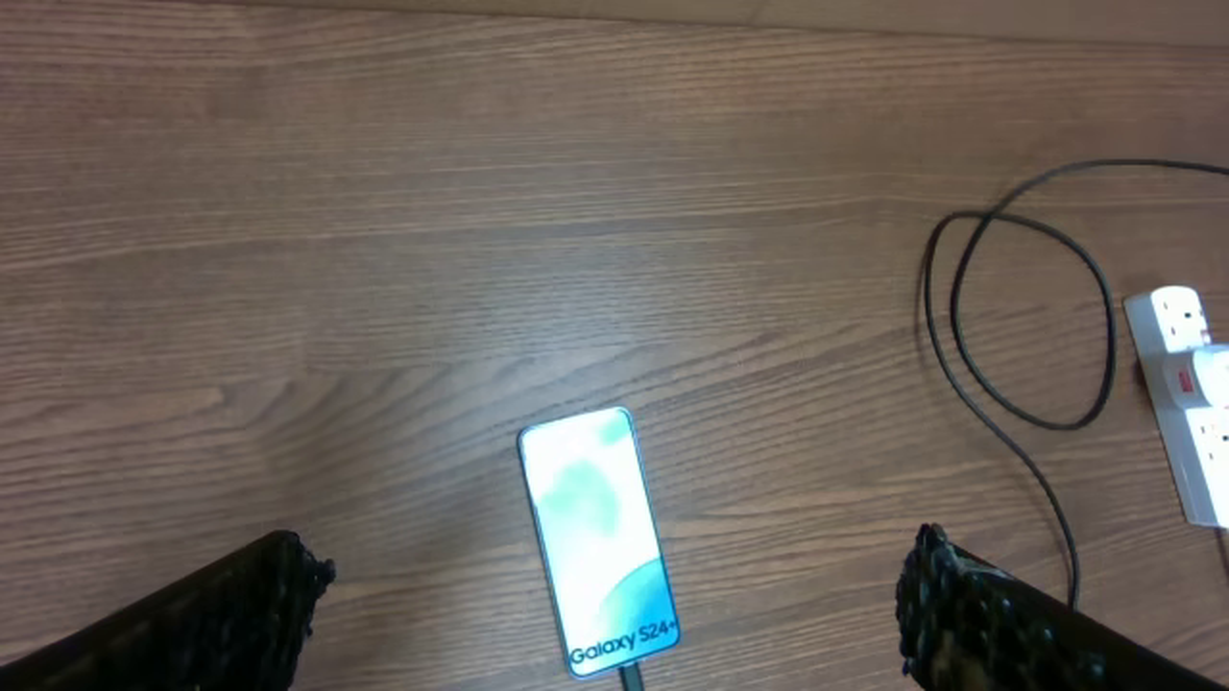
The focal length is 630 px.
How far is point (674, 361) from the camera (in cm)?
44.3
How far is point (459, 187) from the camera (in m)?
0.43
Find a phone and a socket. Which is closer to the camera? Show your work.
Phone: at (603, 559), depth ≈ 39.8 cm
Socket: at (1166, 317), depth ≈ 53.7 cm
Compare the depths: 39.8 < 53.7
Closer: phone
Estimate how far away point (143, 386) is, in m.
0.36
